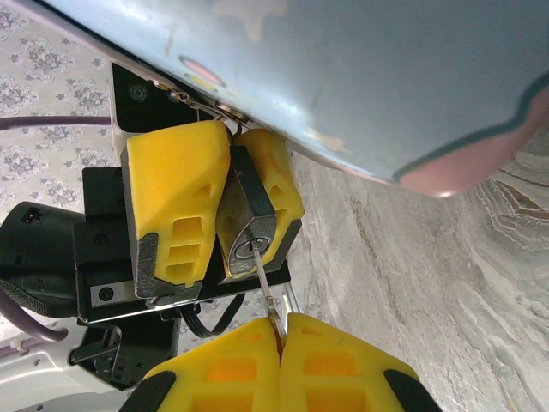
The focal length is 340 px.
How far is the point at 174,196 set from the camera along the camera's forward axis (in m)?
0.09

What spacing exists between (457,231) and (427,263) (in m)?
0.03

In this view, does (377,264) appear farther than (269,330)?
Yes

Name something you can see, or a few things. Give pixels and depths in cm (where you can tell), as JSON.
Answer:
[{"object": "padlock", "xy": [250, 234], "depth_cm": 10.4}, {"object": "key", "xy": [267, 291]}]

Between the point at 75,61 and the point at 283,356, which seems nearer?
the point at 283,356

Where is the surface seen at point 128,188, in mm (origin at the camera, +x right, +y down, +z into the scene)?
(-47, -6, 107)

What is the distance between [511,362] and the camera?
12.6 cm

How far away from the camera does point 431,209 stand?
0.18m

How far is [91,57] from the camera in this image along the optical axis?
56.5cm

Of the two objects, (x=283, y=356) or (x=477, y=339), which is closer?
(x=283, y=356)

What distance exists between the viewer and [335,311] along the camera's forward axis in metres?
0.35

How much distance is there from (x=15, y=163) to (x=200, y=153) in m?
0.67

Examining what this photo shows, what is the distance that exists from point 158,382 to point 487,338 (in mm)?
136

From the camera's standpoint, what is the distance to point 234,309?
207mm

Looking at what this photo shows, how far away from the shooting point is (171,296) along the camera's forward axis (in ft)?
0.43

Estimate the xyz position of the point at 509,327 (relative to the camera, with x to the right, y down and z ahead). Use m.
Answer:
(0.089, 0.046, 0.127)

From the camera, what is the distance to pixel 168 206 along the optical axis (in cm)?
9.5

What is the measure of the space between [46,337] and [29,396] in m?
0.06
